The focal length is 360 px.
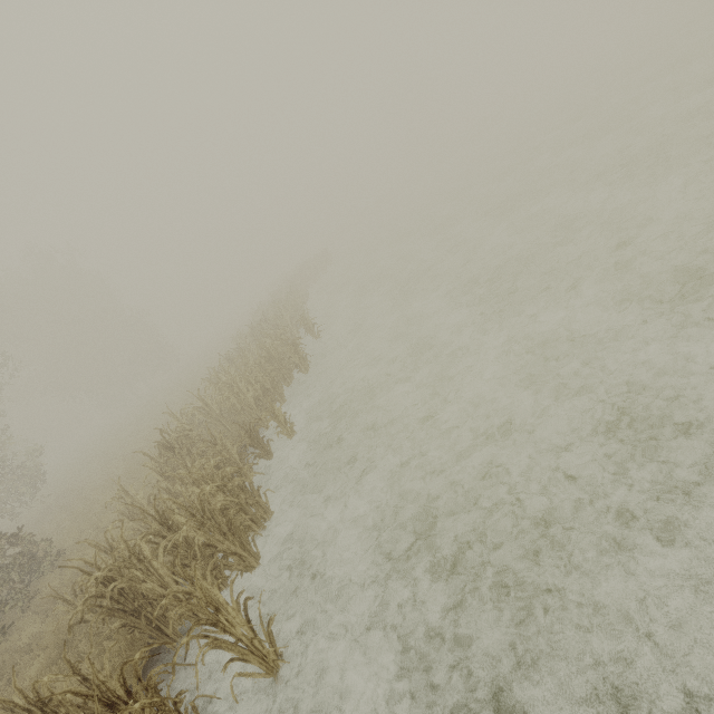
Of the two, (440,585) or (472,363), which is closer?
(440,585)

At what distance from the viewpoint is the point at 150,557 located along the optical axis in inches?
201

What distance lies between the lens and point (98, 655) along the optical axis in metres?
6.00

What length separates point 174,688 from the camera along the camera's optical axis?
16.0 ft

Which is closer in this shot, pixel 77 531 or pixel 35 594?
pixel 35 594

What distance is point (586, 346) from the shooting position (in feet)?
19.6

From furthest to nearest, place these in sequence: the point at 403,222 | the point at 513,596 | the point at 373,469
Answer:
the point at 403,222 > the point at 373,469 > the point at 513,596

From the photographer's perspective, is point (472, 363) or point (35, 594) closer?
point (472, 363)

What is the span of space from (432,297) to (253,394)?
6.83 m

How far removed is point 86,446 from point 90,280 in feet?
60.5

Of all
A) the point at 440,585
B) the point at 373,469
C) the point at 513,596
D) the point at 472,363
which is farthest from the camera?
the point at 472,363

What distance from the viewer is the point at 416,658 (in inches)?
144

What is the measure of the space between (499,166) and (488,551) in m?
26.3

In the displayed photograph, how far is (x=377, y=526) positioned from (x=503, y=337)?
187 inches

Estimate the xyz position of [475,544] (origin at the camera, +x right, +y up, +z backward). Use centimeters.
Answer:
(145, -229, -435)

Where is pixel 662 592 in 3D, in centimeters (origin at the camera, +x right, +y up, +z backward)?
(262, -202, -306)

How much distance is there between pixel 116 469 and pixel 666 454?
21.2m

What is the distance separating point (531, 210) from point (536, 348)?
9.17m

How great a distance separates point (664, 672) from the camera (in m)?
2.71
